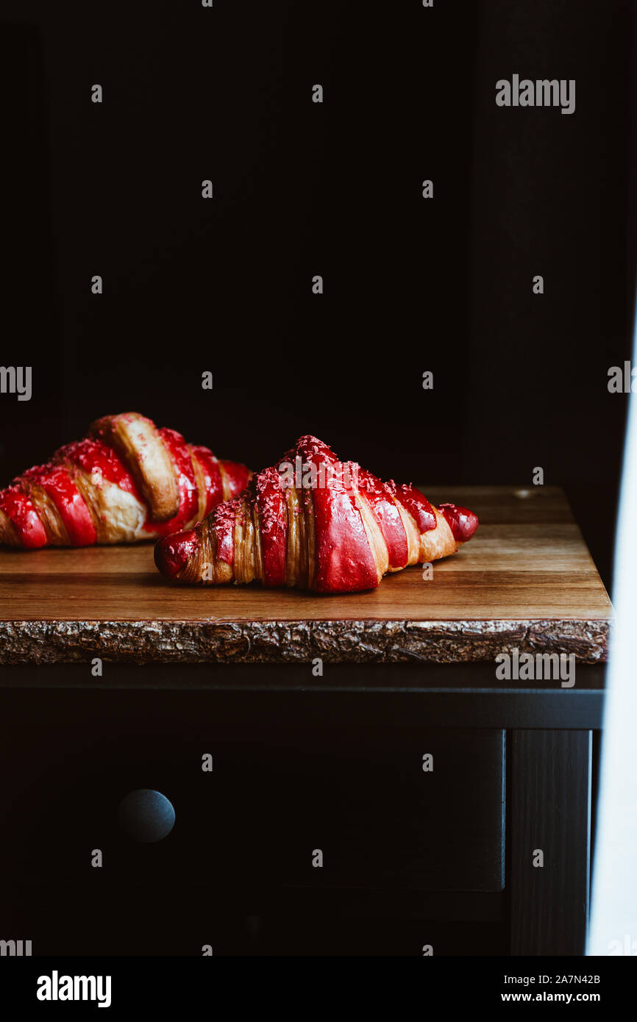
How far is it from the croissant with red icing located at [314, 529] over to the point at [399, 742]? Use cm.
~11.0 centimetres

If you measured straight from the point at [201, 709] to the point at [26, 814] with a ruler, what would you get? Use cm.
~9.8 centimetres

Estimate the camera's range to the croissant with red icing located at [314, 529]. Use cm.
~73.0 centimetres

